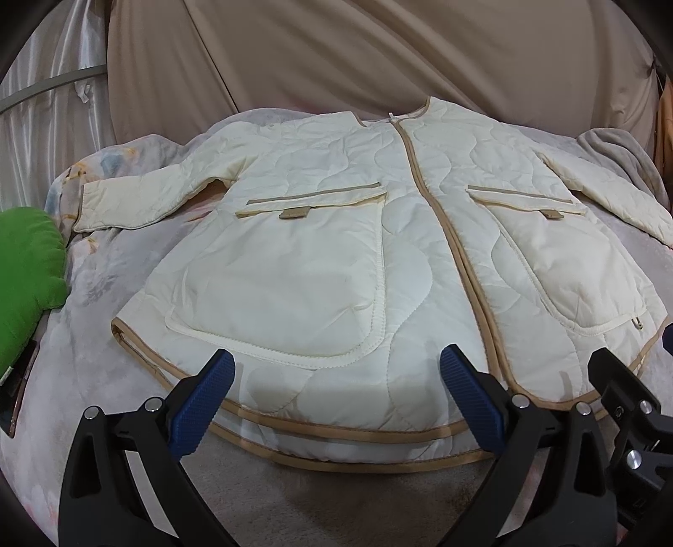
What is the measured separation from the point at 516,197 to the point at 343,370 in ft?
0.79

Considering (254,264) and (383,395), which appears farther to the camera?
(254,264)

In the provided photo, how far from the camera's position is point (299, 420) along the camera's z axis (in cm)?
9.9

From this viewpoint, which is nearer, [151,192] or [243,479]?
[243,479]

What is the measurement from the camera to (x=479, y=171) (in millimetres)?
257

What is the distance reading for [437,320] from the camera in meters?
0.12

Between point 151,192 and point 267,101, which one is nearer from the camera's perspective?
point 151,192

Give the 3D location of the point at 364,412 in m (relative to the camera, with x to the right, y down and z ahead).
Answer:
(0.012, 0.057, 0.096)

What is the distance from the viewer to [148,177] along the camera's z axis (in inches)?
16.85

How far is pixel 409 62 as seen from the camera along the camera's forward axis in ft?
1.24

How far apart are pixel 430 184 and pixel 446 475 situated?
0.845ft

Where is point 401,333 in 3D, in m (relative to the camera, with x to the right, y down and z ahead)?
(0.032, 0.028, 0.119)

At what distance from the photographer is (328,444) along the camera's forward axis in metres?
0.09

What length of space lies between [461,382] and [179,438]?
0.327 ft

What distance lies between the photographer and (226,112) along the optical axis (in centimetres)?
51.0

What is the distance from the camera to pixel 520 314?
116 millimetres

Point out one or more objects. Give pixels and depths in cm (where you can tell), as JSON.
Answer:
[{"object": "green pillow", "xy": [25, 274]}, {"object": "cream quilted jacket", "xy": [337, 236], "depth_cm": 18.3}]

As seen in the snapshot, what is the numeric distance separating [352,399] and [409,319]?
0.161 ft
